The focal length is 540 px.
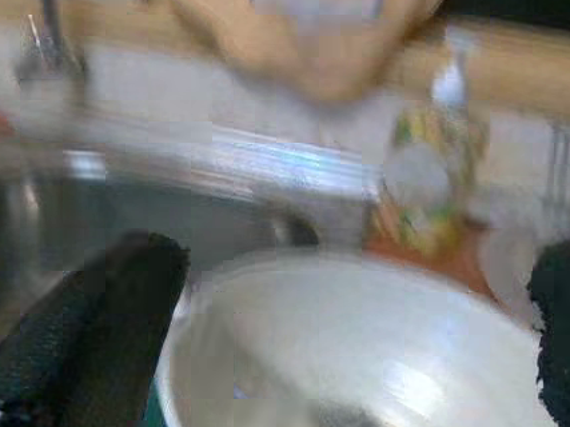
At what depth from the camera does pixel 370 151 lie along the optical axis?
1.951ft

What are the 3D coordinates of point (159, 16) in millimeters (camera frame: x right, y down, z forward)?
(-143, -225, 617)

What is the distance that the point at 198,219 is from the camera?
1.838 feet

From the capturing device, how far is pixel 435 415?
0.244 meters

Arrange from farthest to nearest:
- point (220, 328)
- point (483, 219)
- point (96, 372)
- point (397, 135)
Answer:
point (483, 219) > point (397, 135) > point (220, 328) > point (96, 372)

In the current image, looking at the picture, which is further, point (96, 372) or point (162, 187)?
point (162, 187)

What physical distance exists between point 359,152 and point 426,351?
14.42 inches

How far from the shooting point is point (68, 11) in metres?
0.642

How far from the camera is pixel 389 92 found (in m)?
0.569

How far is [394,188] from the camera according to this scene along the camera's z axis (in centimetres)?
47.3

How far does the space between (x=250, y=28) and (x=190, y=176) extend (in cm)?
16.9

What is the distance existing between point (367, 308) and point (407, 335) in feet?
0.077

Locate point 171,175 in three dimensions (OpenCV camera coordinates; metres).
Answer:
(-0.117, -0.039, 0.564)

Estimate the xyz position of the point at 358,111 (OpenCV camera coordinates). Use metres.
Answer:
(0.080, -0.112, 0.583)

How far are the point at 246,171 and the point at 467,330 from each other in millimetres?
377

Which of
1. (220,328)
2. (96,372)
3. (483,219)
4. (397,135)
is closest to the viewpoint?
(96,372)

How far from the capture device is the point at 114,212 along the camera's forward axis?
0.580m

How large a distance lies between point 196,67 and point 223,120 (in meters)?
0.067

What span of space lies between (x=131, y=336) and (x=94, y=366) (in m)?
0.011

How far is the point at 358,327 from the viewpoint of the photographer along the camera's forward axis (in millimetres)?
265

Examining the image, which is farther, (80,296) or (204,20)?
(204,20)

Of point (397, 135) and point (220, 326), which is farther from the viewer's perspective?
point (397, 135)

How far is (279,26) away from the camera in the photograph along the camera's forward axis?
1.818 feet
